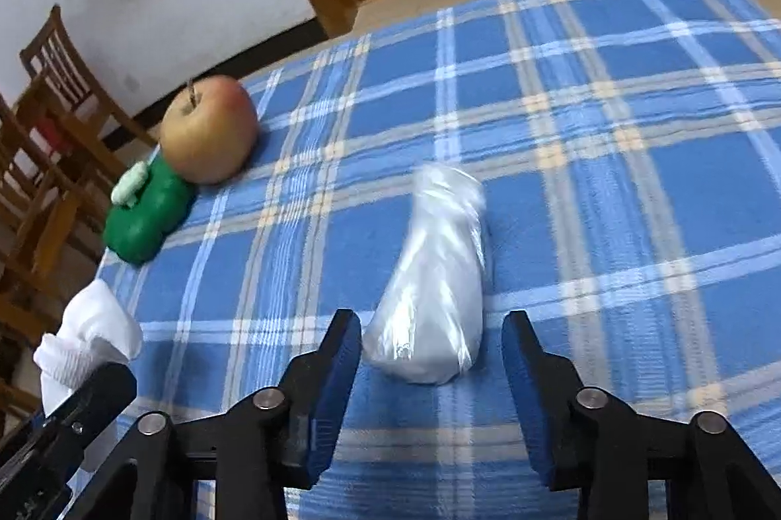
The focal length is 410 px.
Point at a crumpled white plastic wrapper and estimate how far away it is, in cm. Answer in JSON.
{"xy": [435, 286], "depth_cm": 12.7}
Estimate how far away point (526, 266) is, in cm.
14.9
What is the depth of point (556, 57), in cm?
21.5
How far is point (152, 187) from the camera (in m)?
0.236
